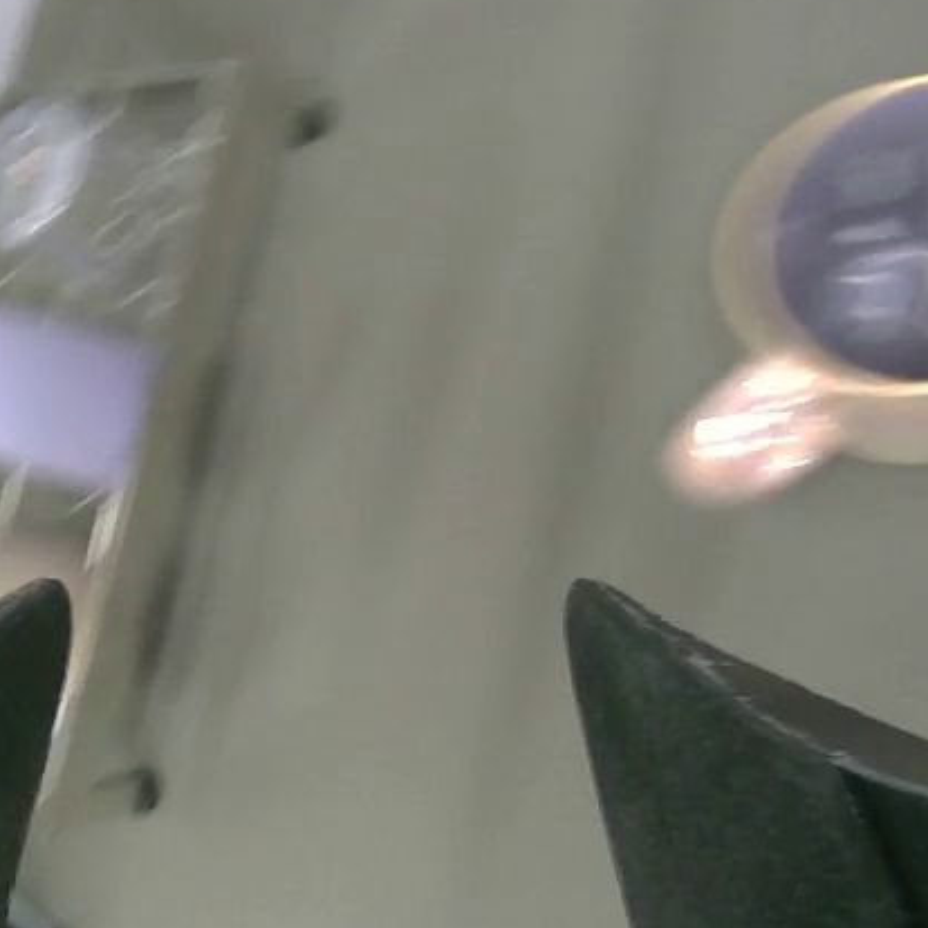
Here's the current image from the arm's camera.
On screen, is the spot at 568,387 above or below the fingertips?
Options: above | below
above
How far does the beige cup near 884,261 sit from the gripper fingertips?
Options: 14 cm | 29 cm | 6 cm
29 cm
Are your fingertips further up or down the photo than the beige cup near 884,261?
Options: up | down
down
